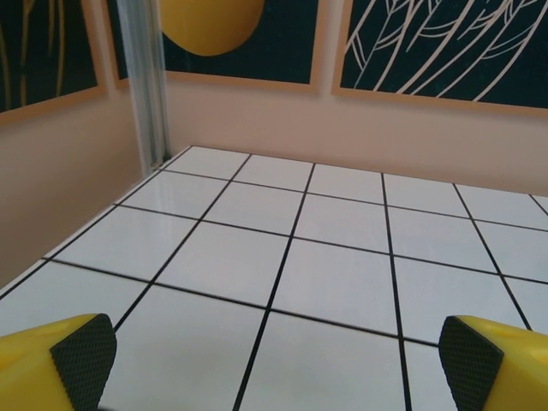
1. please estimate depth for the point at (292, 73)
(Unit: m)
Approximately 0.466 meters
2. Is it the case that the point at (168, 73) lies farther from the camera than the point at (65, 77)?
Yes
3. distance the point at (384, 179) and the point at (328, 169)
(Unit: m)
Approximately 0.080 meters
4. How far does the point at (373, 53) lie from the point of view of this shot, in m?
Approximately 0.434 meters
